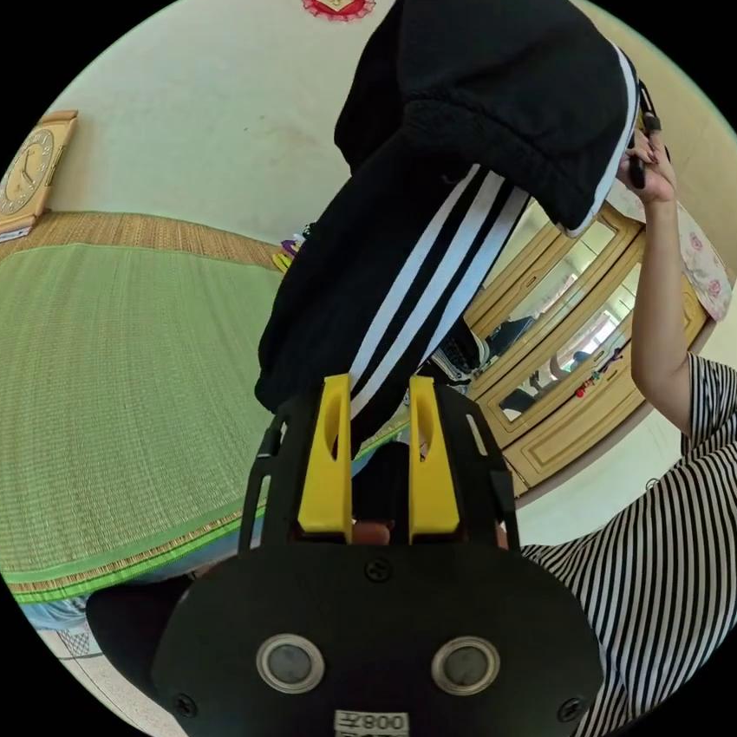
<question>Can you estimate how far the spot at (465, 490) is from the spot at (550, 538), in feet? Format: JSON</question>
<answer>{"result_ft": 7.6}</answer>
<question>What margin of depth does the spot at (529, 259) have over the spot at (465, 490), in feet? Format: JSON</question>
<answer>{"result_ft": 4.1}</answer>
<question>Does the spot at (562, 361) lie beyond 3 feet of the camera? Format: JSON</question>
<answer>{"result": true}</answer>
